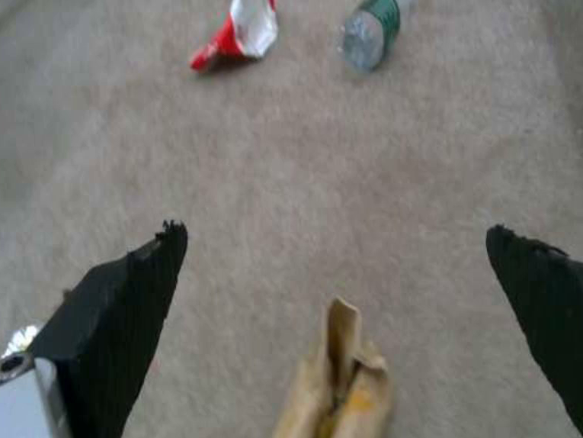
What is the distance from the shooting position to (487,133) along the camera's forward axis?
16.37 inches

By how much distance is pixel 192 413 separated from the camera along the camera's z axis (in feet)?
0.987

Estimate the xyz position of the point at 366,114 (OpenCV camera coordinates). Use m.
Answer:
(0.094, -0.098, 0.464)

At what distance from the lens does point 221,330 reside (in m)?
0.337

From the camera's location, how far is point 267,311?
340 mm

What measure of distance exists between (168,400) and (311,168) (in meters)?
0.233

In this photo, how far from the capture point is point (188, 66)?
1.905 ft

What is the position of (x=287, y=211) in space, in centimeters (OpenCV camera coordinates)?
(-0.3, -0.5, 39.9)

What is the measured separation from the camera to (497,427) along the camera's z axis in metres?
0.260

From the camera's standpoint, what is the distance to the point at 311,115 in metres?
0.478

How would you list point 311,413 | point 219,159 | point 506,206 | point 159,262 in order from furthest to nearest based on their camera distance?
point 219,159 > point 506,206 > point 311,413 > point 159,262

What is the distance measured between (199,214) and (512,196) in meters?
0.330

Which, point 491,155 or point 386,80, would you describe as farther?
point 386,80

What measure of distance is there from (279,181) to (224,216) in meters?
0.068

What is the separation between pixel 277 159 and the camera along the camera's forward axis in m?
0.444

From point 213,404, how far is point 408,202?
23.7cm

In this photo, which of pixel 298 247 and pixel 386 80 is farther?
pixel 386 80
